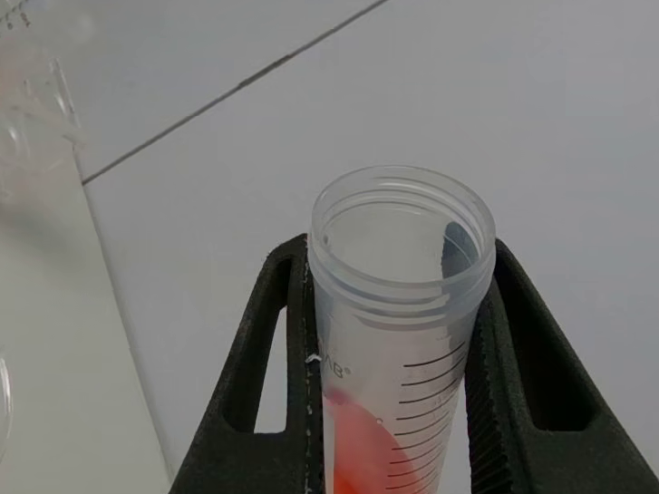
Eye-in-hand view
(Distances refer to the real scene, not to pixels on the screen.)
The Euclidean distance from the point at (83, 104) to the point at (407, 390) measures 477 millimetres.
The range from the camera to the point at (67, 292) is 395 millimetres.
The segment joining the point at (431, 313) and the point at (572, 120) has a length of 315 millimetres.
